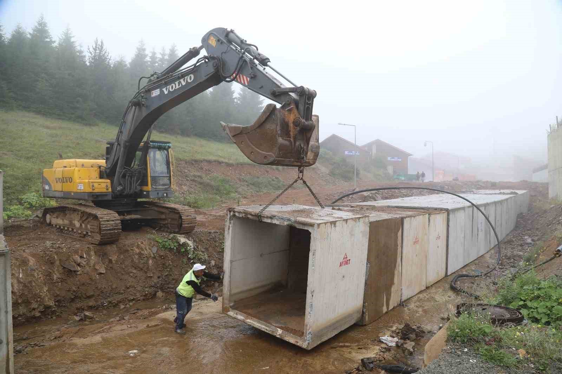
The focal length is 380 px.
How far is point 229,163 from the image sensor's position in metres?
27.2

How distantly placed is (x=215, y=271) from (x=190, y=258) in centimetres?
83

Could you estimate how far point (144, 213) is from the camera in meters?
11.7

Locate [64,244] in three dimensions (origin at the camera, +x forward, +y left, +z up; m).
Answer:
(9.17, 5.21, -1.37)

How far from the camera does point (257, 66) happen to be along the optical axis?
718 centimetres

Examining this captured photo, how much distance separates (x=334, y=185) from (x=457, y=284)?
25964 millimetres

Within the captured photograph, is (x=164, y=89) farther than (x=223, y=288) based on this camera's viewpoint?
Yes

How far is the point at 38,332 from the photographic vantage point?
24.0 ft

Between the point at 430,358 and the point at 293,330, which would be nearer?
the point at 430,358

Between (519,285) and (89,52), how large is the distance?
132 feet

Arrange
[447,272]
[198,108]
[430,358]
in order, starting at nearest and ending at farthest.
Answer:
[430,358] < [447,272] < [198,108]

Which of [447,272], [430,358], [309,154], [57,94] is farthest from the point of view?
[57,94]

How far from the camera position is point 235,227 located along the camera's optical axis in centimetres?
686

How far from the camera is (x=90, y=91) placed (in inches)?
1252

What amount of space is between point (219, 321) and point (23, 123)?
2333cm

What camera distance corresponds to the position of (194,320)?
770cm

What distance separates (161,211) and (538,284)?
943cm

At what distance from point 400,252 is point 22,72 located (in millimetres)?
32195

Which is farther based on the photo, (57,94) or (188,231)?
(57,94)

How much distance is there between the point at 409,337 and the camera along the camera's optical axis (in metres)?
6.86

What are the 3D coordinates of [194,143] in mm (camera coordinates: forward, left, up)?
(33344, 7571, 3824)

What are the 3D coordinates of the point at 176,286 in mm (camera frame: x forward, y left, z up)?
(9750, 2681, -2555)

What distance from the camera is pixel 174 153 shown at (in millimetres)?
25125
